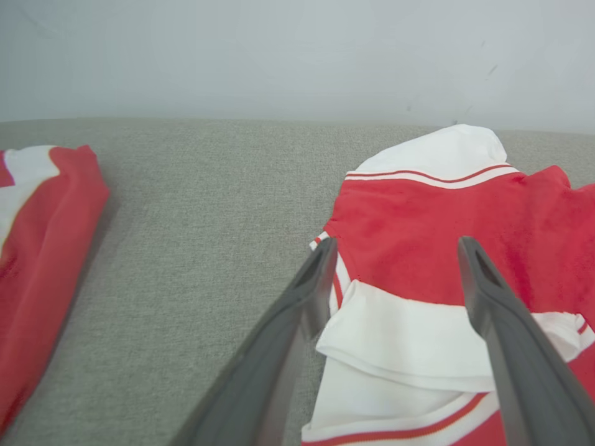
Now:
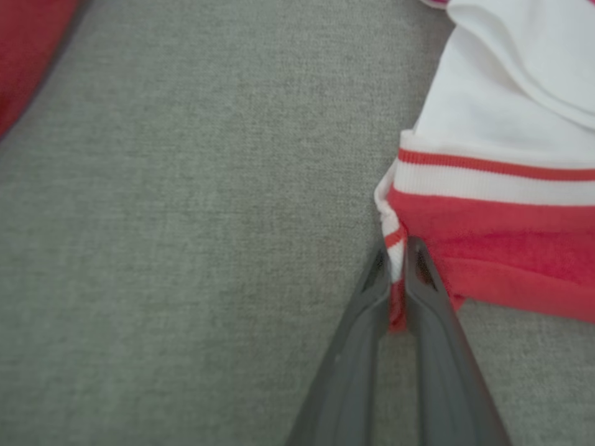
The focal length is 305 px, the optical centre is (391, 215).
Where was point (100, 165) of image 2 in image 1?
[96, 429]
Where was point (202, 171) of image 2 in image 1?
[170, 428]
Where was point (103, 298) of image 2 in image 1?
out of view
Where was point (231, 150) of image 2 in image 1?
[192, 406]
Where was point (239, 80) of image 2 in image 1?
[199, 344]
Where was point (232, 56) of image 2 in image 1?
[194, 322]
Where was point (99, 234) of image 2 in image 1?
out of view
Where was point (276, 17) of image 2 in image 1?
[228, 283]
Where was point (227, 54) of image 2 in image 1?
[191, 321]
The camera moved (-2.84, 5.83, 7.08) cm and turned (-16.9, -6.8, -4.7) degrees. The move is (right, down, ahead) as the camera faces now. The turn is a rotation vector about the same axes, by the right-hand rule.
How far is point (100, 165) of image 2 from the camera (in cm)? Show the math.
In image 1: (96, 429)
Lens distortion: too large to triangulate
Depth by eye ≈ 9.4 cm
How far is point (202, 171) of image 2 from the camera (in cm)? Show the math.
In image 1: (170, 428)
Lens distortion: too large to triangulate
Depth by eye ≈ 9.6 cm
